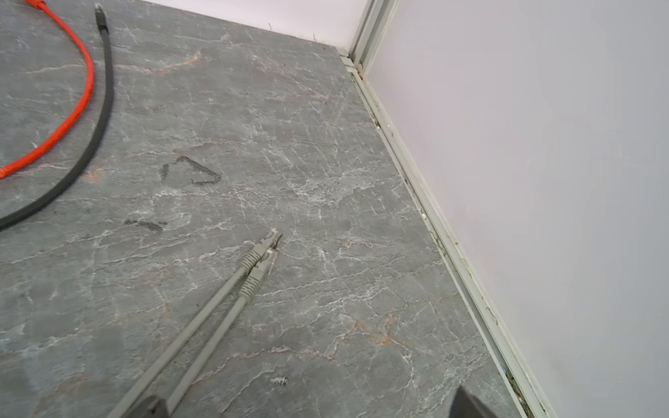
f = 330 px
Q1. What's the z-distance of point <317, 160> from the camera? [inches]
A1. about 14.2 in

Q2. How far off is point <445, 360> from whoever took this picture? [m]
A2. about 0.266 m

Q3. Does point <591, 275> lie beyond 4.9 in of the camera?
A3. yes

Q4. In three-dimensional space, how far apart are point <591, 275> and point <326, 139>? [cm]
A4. about 27.3 cm

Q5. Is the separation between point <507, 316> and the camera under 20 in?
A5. yes

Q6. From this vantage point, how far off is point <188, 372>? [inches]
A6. about 7.2 in

